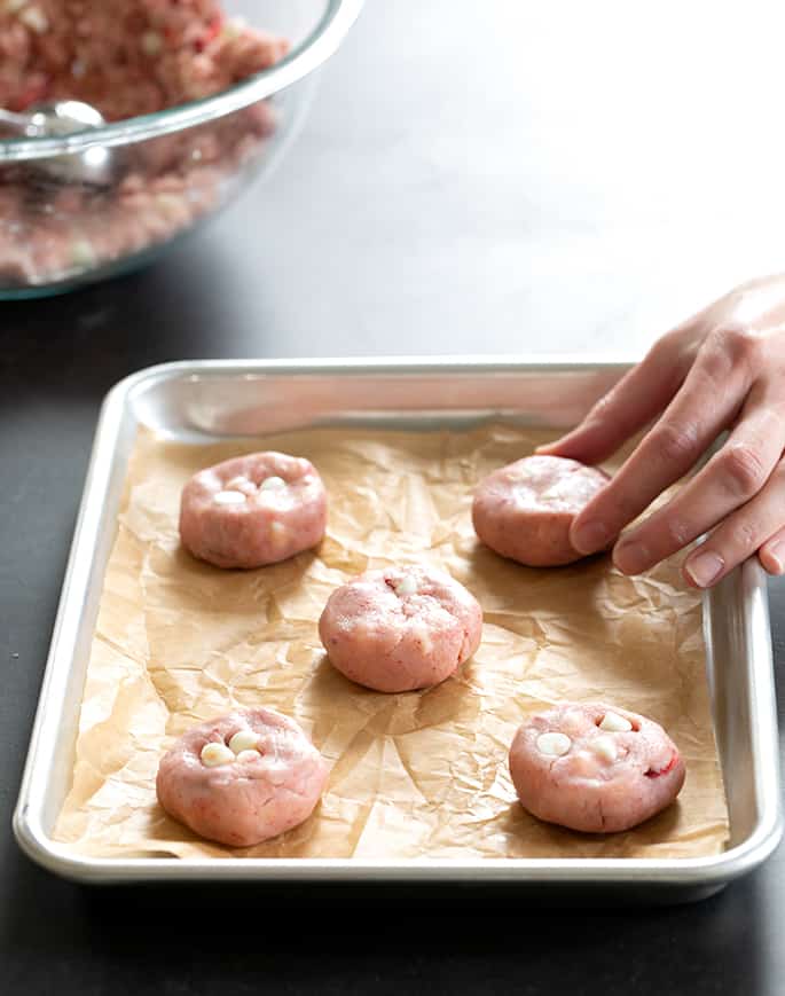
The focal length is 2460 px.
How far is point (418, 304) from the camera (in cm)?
109.2
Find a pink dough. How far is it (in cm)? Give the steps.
Pixel: (595, 769)
Opposite edges: (510, 762), (682, 776)
Size in the image = √((682 - 510)² + (776 - 762)²) = 173 px
Actual size ≈ 5.6 cm
Distance from the camera = focal length · actual size / size in the image = 2460 · 5.6 / 173 = 79.6 cm
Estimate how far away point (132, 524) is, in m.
0.939
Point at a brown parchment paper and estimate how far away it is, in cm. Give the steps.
Pixel: (363, 732)
Opposite edges: (93, 641), (707, 691)
Size in the image = √((707 - 93)² + (691 - 641)²) = 616 px
Actual size ≈ 21.7 cm
Distance from the camera = focal length · actual size / size in the image = 2460 · 21.7 / 616 = 86.7 cm
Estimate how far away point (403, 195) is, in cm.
117.5
